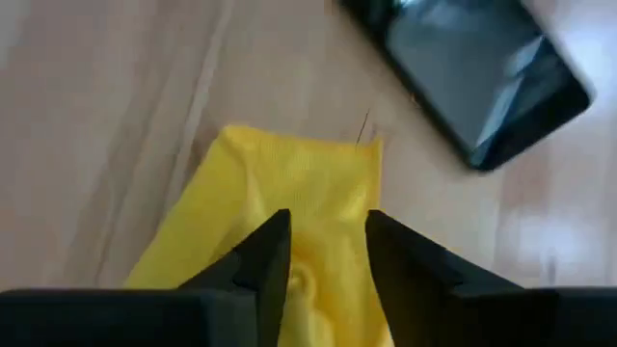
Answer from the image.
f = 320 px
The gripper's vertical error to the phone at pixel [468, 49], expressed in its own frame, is 0.059 metres up.
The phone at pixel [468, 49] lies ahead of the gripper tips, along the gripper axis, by 0.115 metres.
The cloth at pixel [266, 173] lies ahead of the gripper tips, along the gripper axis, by 0.050 metres.
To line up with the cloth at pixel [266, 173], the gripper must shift left.
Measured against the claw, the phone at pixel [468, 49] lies right.
